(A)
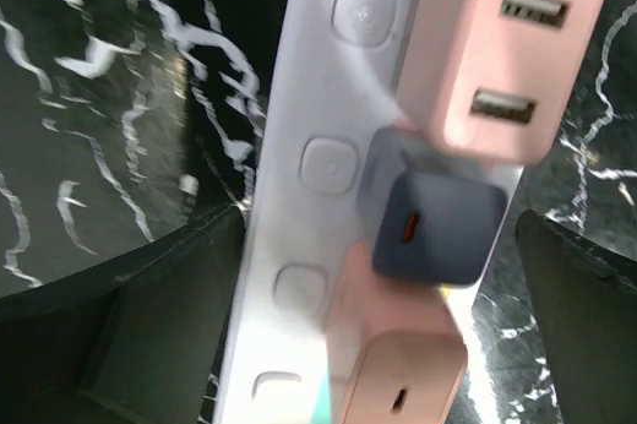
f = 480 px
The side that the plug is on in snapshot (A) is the right.
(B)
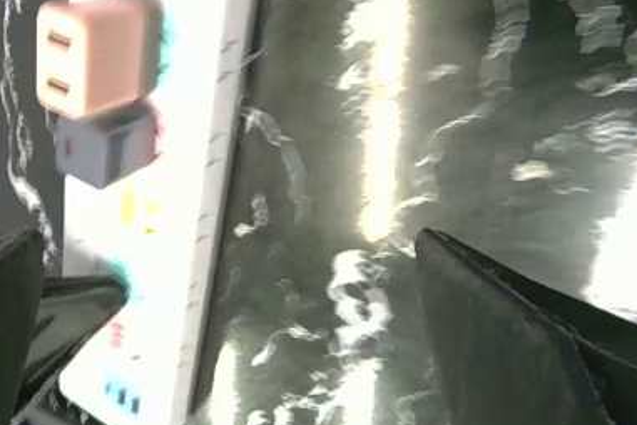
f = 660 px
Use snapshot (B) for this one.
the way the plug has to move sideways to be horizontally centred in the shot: right.
